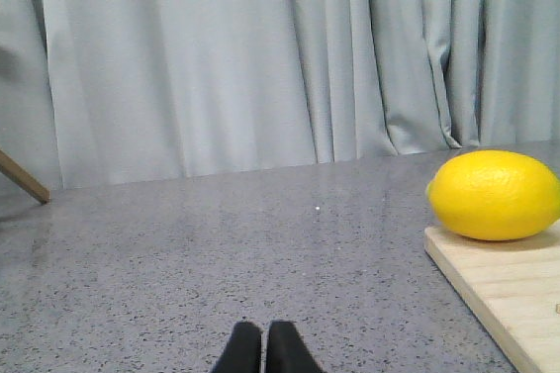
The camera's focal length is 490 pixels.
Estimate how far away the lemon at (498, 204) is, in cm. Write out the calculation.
Physical size ~ 6.2 cm
Endpoints: (498, 150), (498, 240)
Apparent size = 240 - 150 = 90 px
Distance = focal length * physical size / apparent size = 490 * 6.2 / 90 = 33.8 cm
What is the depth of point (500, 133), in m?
0.69
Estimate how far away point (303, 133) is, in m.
0.70
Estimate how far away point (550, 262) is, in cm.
31.6
